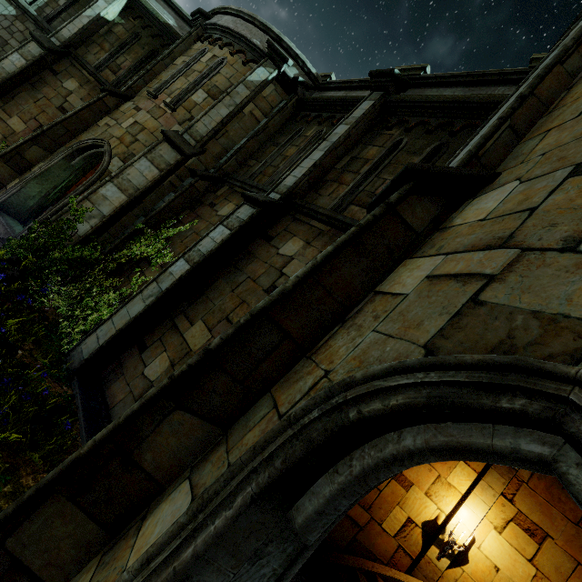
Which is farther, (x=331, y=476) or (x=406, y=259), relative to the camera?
(x=406, y=259)

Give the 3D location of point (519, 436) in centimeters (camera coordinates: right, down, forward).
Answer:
(91, 58, 116)

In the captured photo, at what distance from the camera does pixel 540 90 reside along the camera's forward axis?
3066 mm

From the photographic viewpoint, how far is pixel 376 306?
2.39m

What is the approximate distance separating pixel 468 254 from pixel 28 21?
1845 centimetres

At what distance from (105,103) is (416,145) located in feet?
33.8

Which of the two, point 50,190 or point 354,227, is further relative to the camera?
point 50,190

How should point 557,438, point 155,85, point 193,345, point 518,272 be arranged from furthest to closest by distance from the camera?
point 155,85 → point 193,345 → point 518,272 → point 557,438

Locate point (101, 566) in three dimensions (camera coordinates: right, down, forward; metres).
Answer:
(-1.37, 2.00, 2.11)

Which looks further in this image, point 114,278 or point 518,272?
point 114,278

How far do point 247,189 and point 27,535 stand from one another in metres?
7.64

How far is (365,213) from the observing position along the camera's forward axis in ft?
19.2

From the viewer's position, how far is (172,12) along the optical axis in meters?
12.3

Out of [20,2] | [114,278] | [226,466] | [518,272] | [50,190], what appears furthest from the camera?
[20,2]

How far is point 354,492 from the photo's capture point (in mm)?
1554

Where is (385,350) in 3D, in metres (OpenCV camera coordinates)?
(0.58, 0.37, 1.80)

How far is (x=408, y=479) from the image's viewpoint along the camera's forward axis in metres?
7.33

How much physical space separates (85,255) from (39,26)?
11595 mm

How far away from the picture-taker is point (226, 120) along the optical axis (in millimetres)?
9109

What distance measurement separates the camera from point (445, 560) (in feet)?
22.4

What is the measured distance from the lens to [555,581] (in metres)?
6.28

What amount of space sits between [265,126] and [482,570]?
13203 millimetres

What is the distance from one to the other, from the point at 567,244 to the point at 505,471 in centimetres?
828
